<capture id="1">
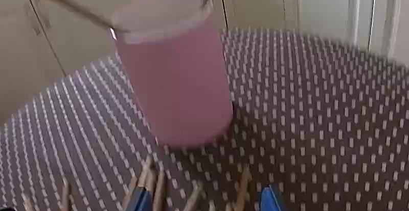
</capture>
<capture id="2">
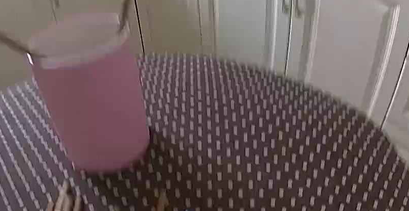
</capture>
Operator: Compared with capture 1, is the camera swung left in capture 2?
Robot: No
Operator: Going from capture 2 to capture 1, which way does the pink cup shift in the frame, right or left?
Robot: Right
